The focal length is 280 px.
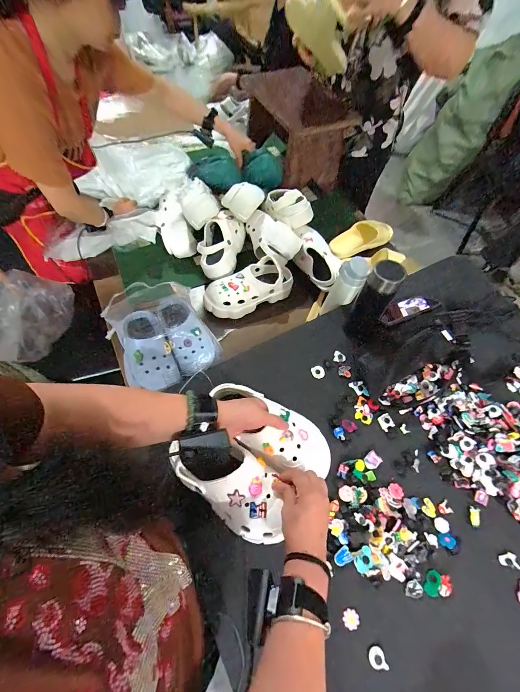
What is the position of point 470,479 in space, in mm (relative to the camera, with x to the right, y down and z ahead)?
(398, 254, 538)

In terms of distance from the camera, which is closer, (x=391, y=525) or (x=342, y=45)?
(x=391, y=525)

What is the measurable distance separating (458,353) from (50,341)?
1293mm

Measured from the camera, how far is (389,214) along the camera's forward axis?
6.121ft

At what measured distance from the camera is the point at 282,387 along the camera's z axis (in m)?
0.64

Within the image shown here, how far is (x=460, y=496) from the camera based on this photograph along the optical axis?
1.736ft

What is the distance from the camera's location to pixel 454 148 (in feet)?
5.80

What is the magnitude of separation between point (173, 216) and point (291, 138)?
44.2cm

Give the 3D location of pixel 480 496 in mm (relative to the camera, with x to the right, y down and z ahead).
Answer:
(408, 278, 525)

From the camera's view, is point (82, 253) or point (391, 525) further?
point (82, 253)

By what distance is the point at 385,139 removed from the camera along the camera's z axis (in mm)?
1051

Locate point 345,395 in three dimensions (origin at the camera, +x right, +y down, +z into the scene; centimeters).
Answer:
(18.8, 10.9, 62.1)

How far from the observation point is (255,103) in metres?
0.99

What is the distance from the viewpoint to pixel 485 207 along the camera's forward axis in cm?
174.1

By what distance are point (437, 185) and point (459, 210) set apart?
22.9 centimetres

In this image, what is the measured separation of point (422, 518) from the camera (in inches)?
19.98

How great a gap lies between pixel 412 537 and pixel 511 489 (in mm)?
220

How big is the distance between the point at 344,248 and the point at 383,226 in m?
0.16

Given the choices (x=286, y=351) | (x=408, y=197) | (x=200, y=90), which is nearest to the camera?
(x=286, y=351)

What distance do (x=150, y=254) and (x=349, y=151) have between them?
31.88 inches

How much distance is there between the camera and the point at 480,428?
0.57 m

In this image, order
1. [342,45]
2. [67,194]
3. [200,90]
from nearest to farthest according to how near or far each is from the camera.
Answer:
[67,194] < [342,45] < [200,90]

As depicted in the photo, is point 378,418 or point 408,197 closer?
point 378,418
